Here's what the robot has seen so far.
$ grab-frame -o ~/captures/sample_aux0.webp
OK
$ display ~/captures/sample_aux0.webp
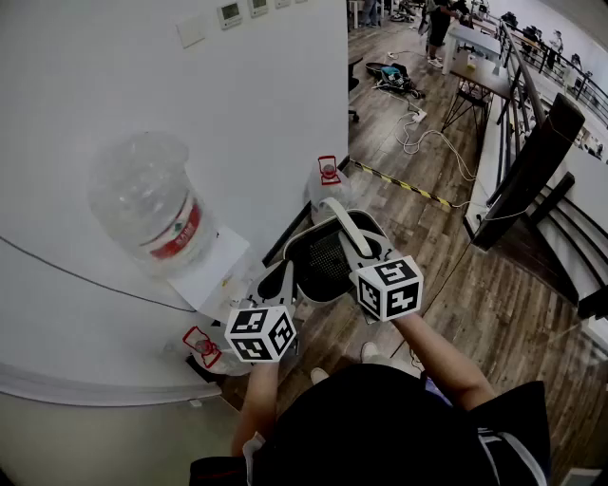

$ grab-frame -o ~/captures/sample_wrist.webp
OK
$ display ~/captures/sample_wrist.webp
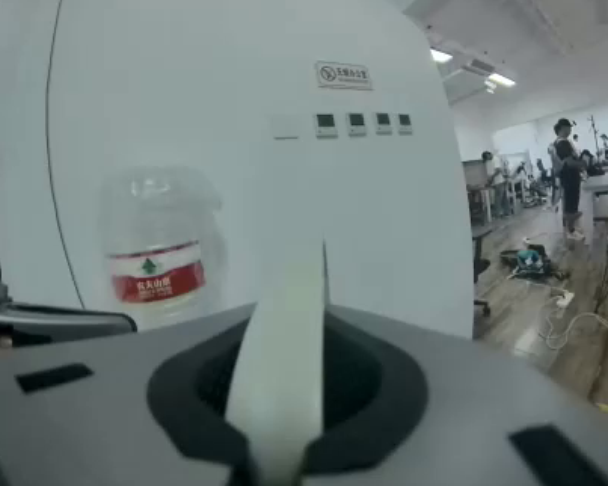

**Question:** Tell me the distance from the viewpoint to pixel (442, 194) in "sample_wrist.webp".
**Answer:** 37.5 inches

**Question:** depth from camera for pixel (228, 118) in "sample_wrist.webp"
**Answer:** 23.6 inches

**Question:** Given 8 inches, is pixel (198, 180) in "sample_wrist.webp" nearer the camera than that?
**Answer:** no

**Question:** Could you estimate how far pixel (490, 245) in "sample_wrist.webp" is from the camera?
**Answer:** 114.3 inches

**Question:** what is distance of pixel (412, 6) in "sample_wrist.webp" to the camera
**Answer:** 29.4 inches

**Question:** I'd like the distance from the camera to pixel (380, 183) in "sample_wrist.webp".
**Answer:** 32.2 inches

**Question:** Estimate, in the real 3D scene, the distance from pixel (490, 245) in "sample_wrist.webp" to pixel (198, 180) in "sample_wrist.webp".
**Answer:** 153.0 inches

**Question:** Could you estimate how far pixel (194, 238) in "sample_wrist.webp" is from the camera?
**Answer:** 17.4 inches

